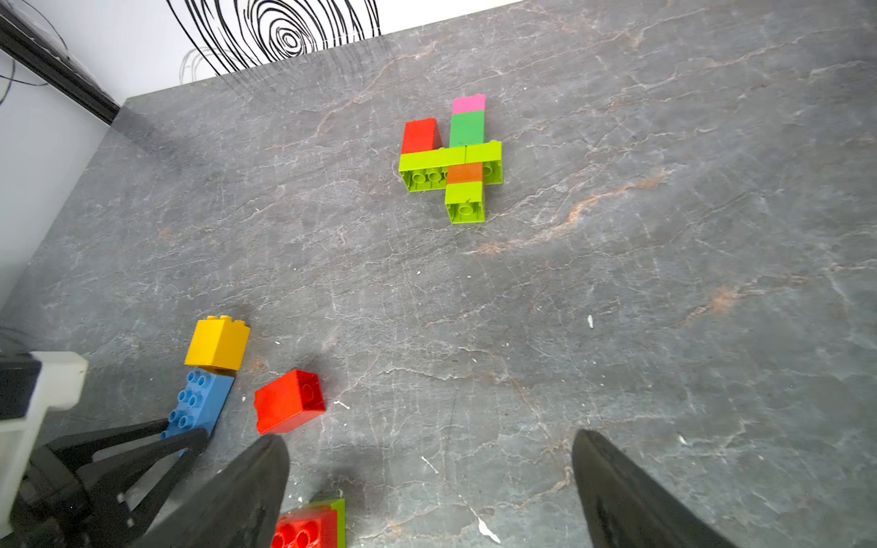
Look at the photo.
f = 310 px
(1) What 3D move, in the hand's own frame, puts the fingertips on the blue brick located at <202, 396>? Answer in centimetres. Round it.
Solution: left 20, down 12, forward 13
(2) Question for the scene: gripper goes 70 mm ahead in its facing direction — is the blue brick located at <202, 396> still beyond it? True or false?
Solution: true
